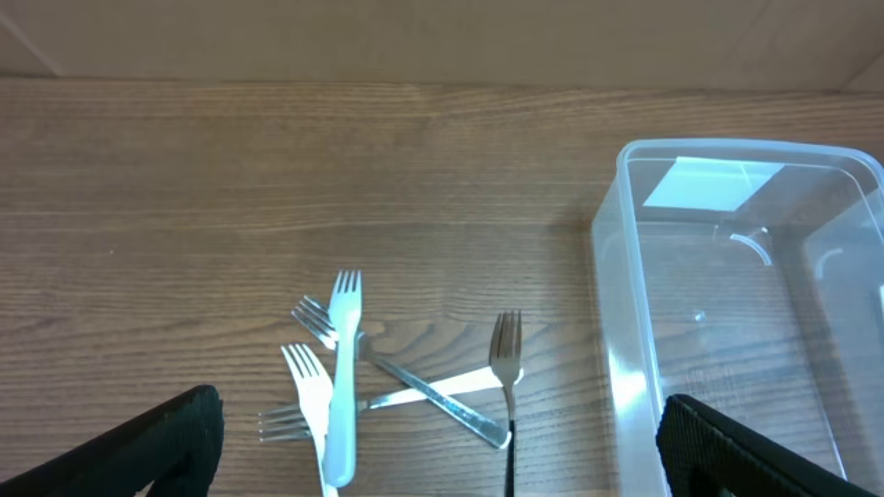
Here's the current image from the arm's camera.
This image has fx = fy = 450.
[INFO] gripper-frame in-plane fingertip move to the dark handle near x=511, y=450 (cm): right by 4.9, then down by 20.0
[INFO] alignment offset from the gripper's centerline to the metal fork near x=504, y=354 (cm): right by 4.8, then down by 15.6
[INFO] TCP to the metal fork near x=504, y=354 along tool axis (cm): 20.9
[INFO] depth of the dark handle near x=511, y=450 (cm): 32.2
